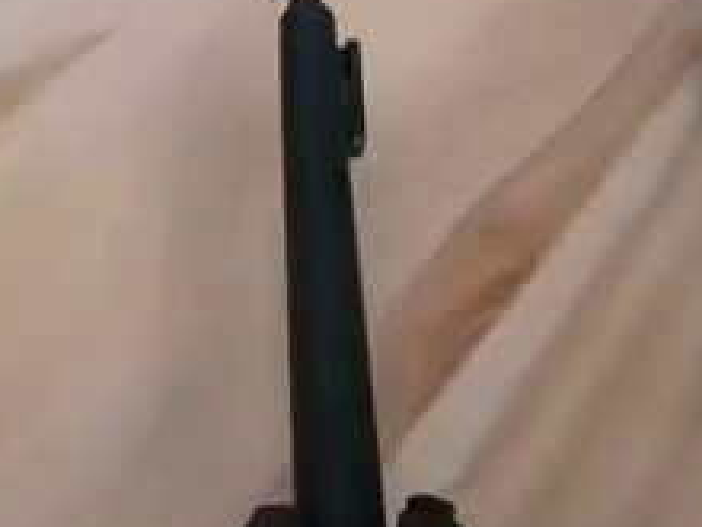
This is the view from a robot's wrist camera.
### How far is the spot at pixel [700, 378] to the spot at pixel [260, 215]?
A) 0.143 m
B) 0.277 m
C) 0.074 m
D) 0.038 m
C

### Report the depth value at the spot at pixel [260, 215].
A) 0.177 m
B) 0.263 m
C) 0.080 m
D) 0.119 m
A

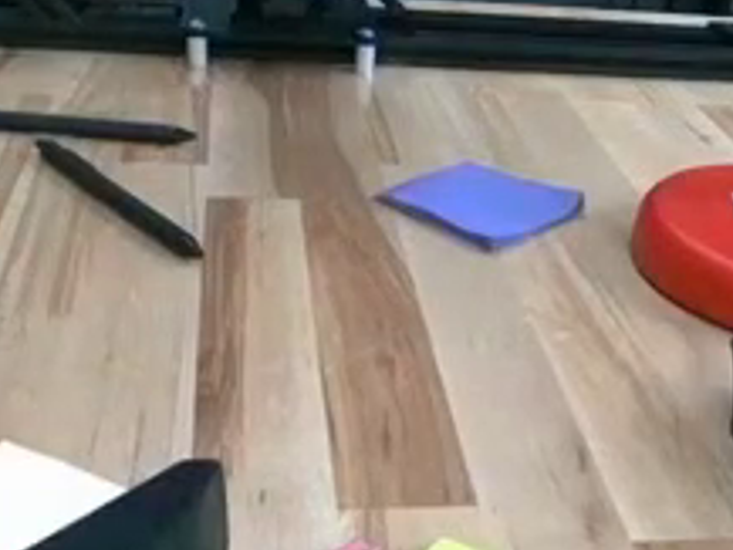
### How far is the spot at pixel [619, 113] to the spot at pixel [579, 258]?
A) 0.074 m
B) 0.127 m
C) 0.218 m
C

### Report the depth value at the spot at pixel [619, 113].
A) 1.110 m
B) 0.688 m
B

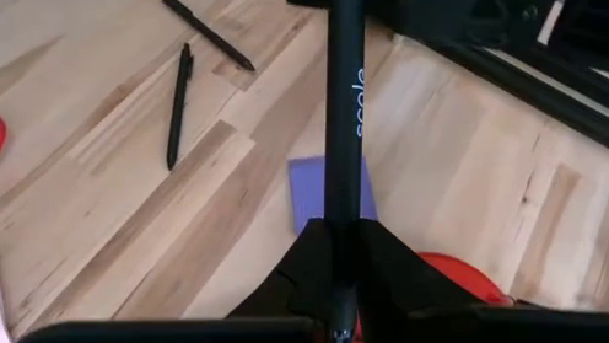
### How far is the spot at pixel [280, 118] to the spot at pixel [314, 85]?
A) 0.056 m
B) 0.007 m
C) 0.014 m
D) 0.028 m
A

### Report the depth value at the spot at pixel [280, 118].
A) 0.785 m
B) 0.401 m
B

